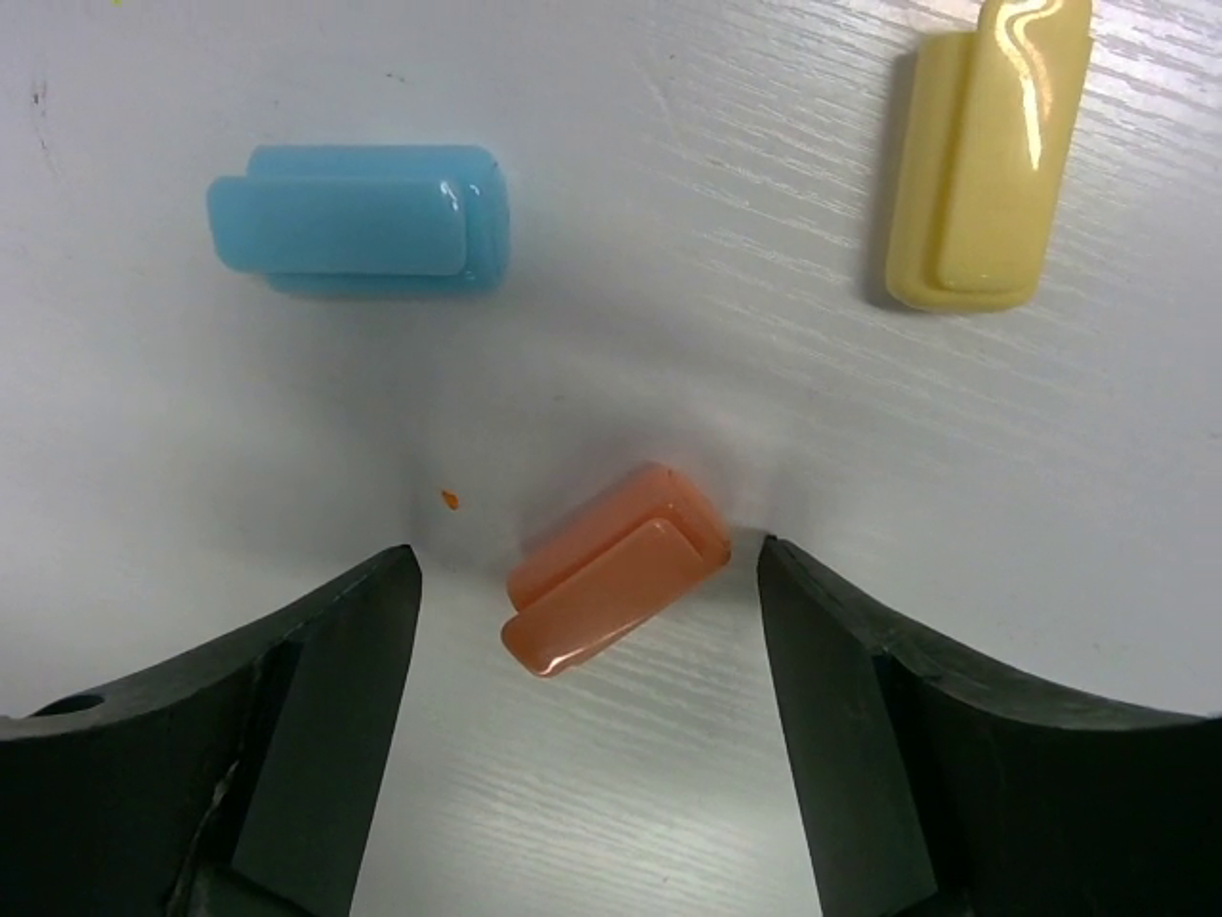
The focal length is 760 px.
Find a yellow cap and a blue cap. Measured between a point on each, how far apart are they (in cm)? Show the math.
Yellow cap: at (984, 163), depth ≈ 10.7 cm
Blue cap: at (363, 216), depth ≈ 11.6 cm
Offset in the image plane ≈ 9.2 cm
Depth offset = 11.6 - 10.7 = 0.9 cm
Straight-line distance = sqrt(offset in the image plane^2 + depth offset^2) = sqrt(9.2^2 + 0.9^2) = 9.2 cm
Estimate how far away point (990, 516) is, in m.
0.14
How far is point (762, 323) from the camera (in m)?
0.13
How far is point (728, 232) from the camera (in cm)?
12.9
